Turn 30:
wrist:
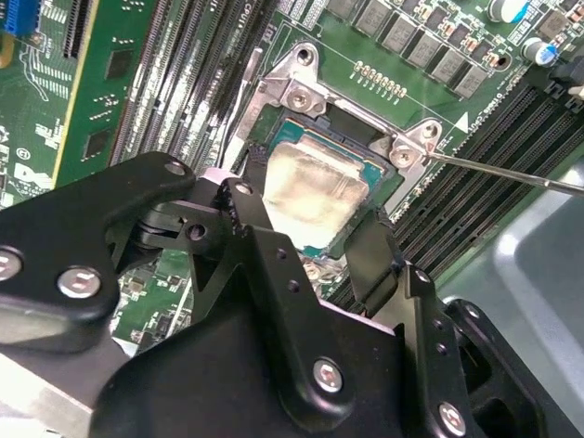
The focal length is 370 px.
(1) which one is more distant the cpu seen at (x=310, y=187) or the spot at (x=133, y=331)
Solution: the spot at (x=133, y=331)
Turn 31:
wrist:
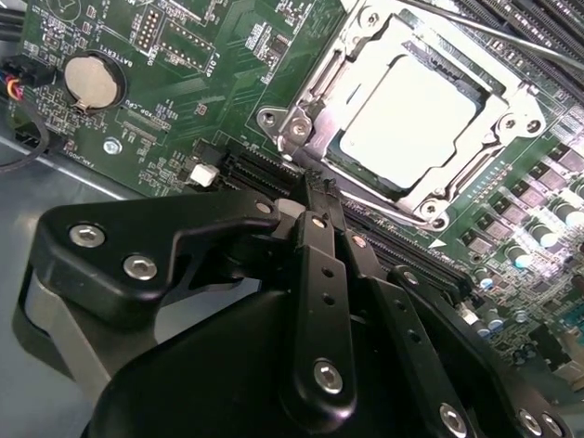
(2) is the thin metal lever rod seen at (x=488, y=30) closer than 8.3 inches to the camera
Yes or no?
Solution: yes
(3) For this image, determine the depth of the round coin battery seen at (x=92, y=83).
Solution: approximately 5.5 inches
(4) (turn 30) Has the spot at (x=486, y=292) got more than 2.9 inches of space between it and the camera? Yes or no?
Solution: yes
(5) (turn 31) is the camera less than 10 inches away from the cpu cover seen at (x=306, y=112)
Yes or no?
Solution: yes
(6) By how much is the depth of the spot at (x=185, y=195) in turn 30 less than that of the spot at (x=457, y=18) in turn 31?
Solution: 1.1 inches
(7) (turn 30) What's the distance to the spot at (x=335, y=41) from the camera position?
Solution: approximately 4.9 inches
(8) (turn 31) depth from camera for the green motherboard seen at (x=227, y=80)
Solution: approximately 5.7 inches
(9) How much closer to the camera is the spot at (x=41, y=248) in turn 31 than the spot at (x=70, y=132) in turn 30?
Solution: 1.6 inches
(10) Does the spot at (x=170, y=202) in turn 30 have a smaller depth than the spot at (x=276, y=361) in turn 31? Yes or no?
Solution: no
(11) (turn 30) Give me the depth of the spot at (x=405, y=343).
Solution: approximately 3.4 inches
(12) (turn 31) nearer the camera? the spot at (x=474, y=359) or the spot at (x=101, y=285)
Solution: the spot at (x=101, y=285)
